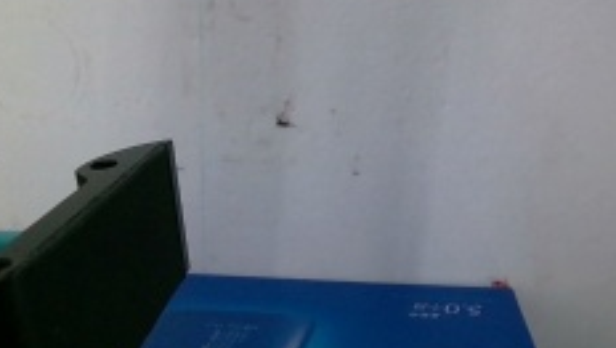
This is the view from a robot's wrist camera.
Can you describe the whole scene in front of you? I see a pale, plain surface with some dark smudges and small specks on it. A blue, box-like object with faint, light printing sits at the bottom, and a dark gripper part reaches in from the lower left.
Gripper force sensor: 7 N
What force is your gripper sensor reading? 7 N
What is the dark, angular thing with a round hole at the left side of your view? Most likely part of my gripper.
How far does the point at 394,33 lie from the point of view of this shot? 27 cm.
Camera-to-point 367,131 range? 28 cm.
